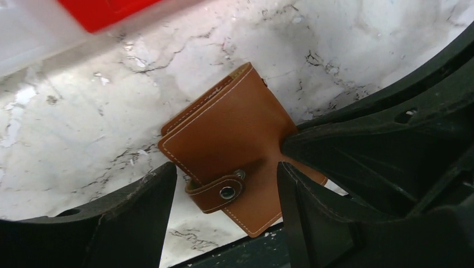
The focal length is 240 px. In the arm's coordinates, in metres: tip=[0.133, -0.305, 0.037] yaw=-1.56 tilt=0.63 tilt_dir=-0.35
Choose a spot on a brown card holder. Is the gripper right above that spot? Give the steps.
Brown card holder: at (224, 136)
Going straight down, the gripper lands at: (224, 161)
Offset right in the image ≈ 0.000 m
Offset up in the image ≈ 0.017 m
Image right, in the arm's axes = (cos(yaw), sin(yaw)) = (cos(-1.56), sin(-1.56)) = (0.011, -1.000)
Image up, in the arm's axes = (-sin(yaw), cos(yaw)) = (1.000, 0.011)
Move = offset right × image right + offset up × image up = 0.000 × (0.011, -1.000) + 0.017 × (1.000, 0.011) = (0.017, 0.000) m
Goal = tip + move = (0.133, -0.305) + (0.017, 0.000) = (0.150, -0.305) m
Length of the move = √(0.017² + 0.000²) = 0.017 m
Lined up (within 0.02 m)? 0.017 < 0.02, so yes
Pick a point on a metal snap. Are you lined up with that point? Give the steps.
Metal snap: at (227, 191)
Going straight down, the gripper lands at: (224, 161)
Offset right in the image ≈ 0.001 m
Offset up in the image ≈ -0.019 m
Image right, in the arm's axes = (cos(yaw), sin(yaw)) = (cos(-1.56), sin(-1.56)) = (0.011, -1.000)
Image up, in the arm's axes = (-sin(yaw), cos(yaw)) = (1.000, 0.011)
Move = offset right × image right + offset up × image up = 0.001 × (0.011, -1.000) + (-0.019) × (1.000, 0.011) = (-0.019, -0.001) m
Goal = tip + move = (0.133, -0.305) + (-0.019, -0.001) = (0.114, -0.306) m
Length of the move = √((-0.019)² + (-0.001)²) = 0.019 m
Lined up (within 0.02 m)? 0.019 < 0.02, so yes
